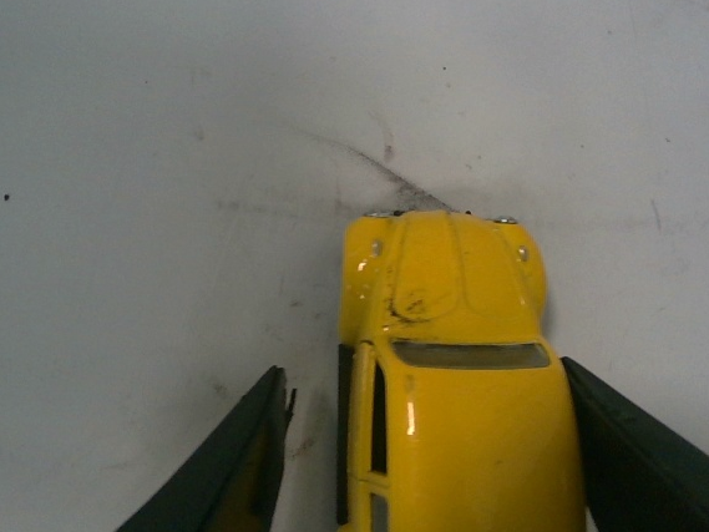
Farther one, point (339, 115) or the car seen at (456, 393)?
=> point (339, 115)
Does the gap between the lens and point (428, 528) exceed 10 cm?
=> no
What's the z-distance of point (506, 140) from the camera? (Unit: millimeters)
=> approx. 146 mm
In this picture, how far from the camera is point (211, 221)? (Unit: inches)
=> approx. 5.1 in
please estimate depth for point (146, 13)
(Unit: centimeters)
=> approx. 14.7 cm
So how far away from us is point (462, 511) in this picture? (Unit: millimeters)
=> approx. 76 mm
